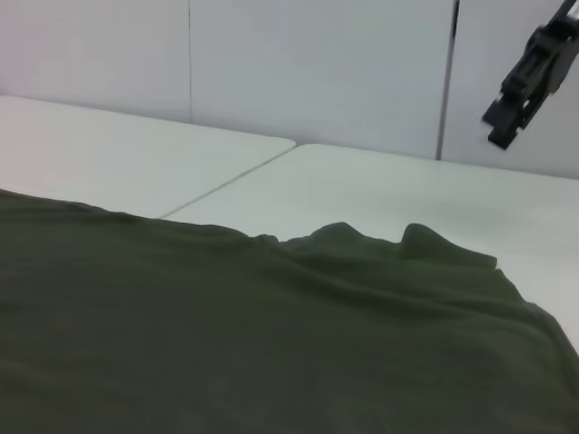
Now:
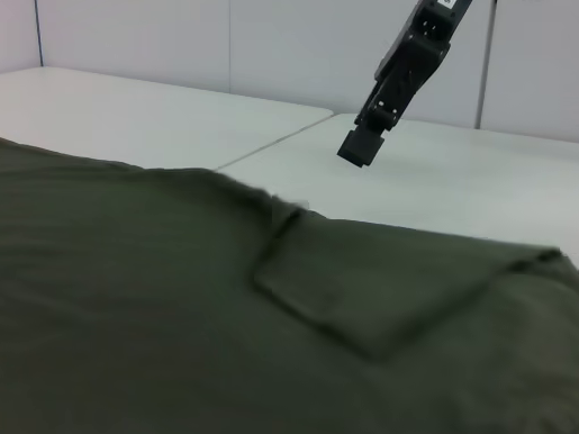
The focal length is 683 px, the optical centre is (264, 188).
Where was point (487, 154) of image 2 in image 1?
[450, 187]
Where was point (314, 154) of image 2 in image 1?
[280, 190]
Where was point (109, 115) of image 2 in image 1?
[68, 148]
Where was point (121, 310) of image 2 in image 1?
[91, 376]
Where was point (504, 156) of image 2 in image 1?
[467, 190]
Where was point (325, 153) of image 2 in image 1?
[291, 188]
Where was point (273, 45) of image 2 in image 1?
[235, 75]
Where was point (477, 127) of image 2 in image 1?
[438, 158]
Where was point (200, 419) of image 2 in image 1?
out of view
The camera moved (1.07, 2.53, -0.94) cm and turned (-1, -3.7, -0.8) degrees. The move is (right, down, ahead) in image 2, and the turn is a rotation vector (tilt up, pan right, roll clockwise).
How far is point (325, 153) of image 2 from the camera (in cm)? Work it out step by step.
Same point in image 1: (291, 188)
Lens distortion: small
With the camera's turn undone = (291, 188) rotated by (1, 3.7, 0.8) degrees = (335, 177)
Disparity in y = 177 − 153 = 24 px
Pixels from centre = 177 − 188 = -11 px
Depth = (focal length × move down − pixels from centre × move ahead) ÷ disparity = (683 × 2.53 − (-11) × (-0.94)) ÷ 24 = (1727.99 − 10.34) ÷ 24 = 1717.65 ÷ 24 = 71.6 cm
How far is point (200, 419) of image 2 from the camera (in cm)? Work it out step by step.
Same point in image 1: out of view, so can't triangulate
Estimated depth ≈ 31.6 cm
